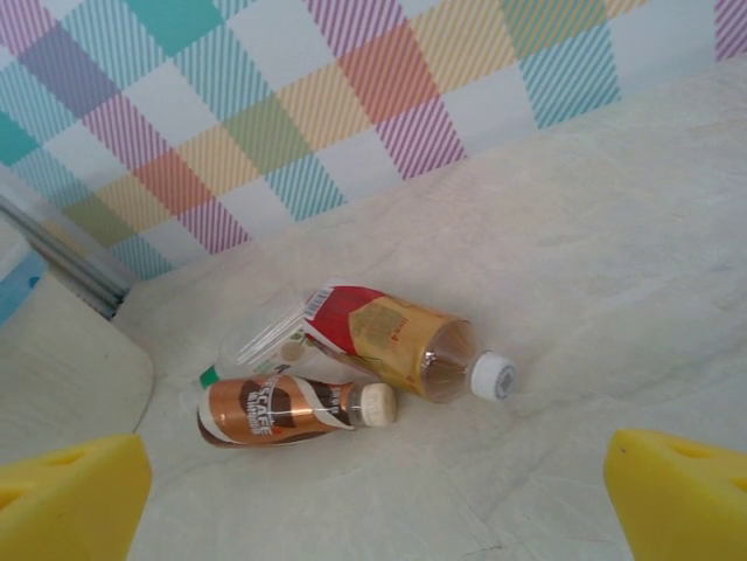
Operator: Would turning the camera right reduce the error in centring the white cap at (494, 373)?
Robot: Yes.
Operator: To approach the brown-labelled bottle at (263, 409) from the side away from the white cap at (494, 373), do I come in from the right or left, in the camera view?
Robot: Left.
